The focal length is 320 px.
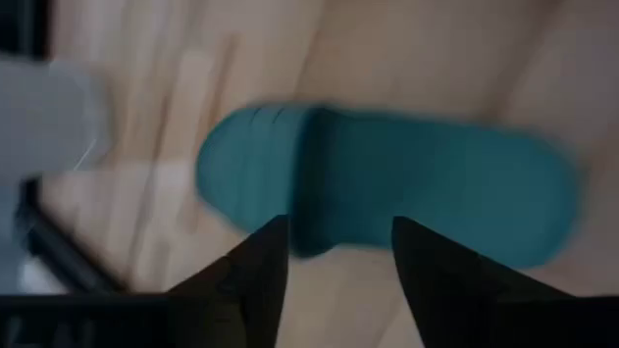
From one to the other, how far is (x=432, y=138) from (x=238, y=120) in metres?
0.137

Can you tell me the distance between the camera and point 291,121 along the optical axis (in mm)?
199

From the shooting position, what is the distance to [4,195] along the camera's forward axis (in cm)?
45.8

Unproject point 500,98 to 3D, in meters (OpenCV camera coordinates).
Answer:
(0.116, -0.046, 0.191)

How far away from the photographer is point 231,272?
0.066 meters

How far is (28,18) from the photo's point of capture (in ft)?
1.326

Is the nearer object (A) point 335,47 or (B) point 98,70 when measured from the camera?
(A) point 335,47

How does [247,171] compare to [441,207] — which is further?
[247,171]

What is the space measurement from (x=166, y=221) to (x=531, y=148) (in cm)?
34.3

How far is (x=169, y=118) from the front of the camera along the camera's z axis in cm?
33.0

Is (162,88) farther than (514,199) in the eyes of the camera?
Yes

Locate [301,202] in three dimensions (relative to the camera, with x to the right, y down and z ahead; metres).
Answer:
(-0.005, 0.018, 0.203)

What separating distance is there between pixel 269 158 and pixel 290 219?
4.2 cm

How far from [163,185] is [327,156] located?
22.3 cm

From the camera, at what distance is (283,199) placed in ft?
0.652

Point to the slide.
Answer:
(438,184)

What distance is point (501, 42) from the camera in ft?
0.613

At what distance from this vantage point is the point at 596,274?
0.180 metres
